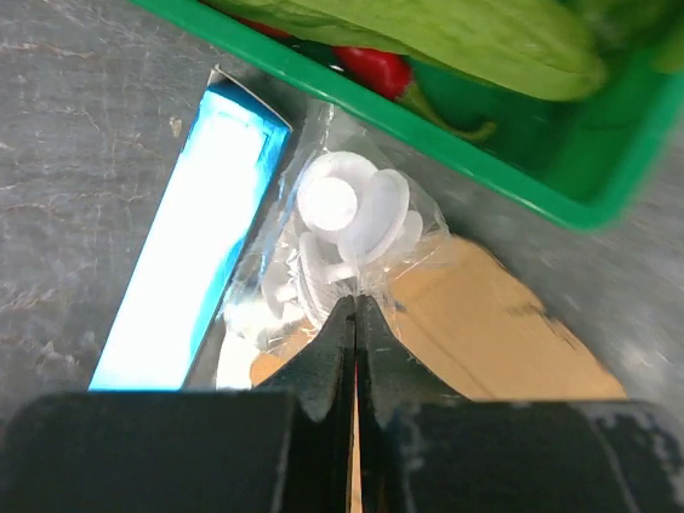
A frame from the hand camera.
Q: Let me know the depth of the red pepper at (374, 68).
A: 213mm.
Q: Let me know the depth of the spot at (490, 223).
A: 249mm.
Q: Let me know the depth of the spot at (177, 315).
A: 220mm.
Q: Let me know the depth of the spot at (583, 222).
A: 184mm.
Q: Let me know the depth of the spot at (597, 207).
A: 183mm.
Q: Let me know the depth of the spot at (189, 51).
A: 243mm.
Q: Is the camera more than 400mm away from the spot at (626, 135)? Write 1 for yes and 0 for no.
A: 0
